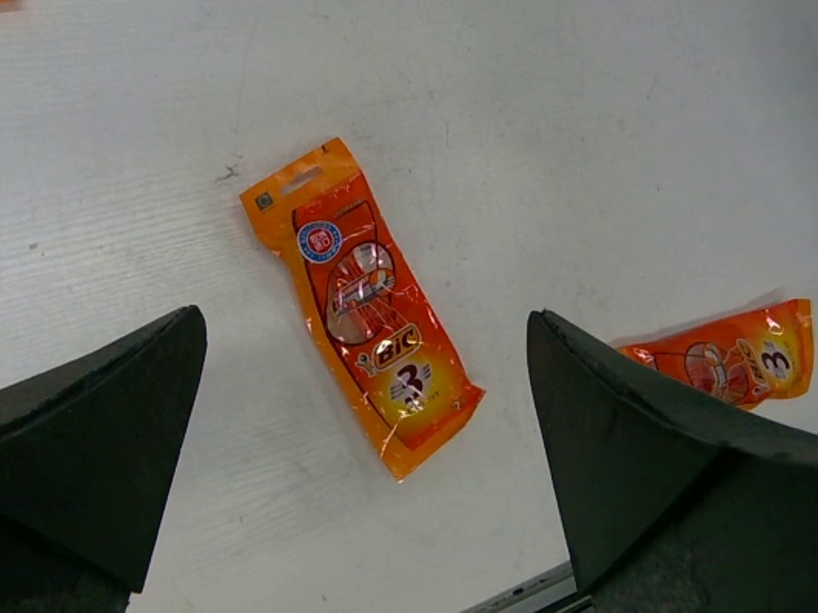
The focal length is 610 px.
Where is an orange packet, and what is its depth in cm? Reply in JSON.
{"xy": [376, 328], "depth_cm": 34.5}
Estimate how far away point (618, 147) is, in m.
0.431
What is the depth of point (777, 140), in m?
0.482
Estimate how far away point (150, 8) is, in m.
0.336
